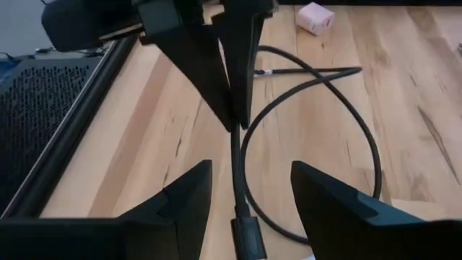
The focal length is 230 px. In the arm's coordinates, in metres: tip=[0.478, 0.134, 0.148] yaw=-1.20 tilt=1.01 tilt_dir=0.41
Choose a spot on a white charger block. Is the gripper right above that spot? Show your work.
White charger block: pixel (315, 17)
Going straight down, the gripper lands at: (255, 242)
Offset right in the picture ≈ 0.111 m
Offset up in the picture ≈ 0.308 m
Picture right, in the arm's axes = (cos(yaw), sin(yaw)) = (cos(-1.20), sin(-1.20)) = (0.362, -0.932)
Picture up, in the arm's axes = (-sin(yaw), cos(yaw)) = (0.932, 0.362)
Move = offset right × picture right + offset up × picture up = 0.111 × (0.362, -0.932) + 0.308 × (0.932, 0.362) = (0.327, 0.008) m
Goal = tip + move = (0.478, 0.134) + (0.327, 0.008) = (0.805, 0.142) m
Length of the move = √(0.327² + 0.008²) = 0.327 m
Lined up (within 0.02 m)? 0.327 ≥ 0.02, so no
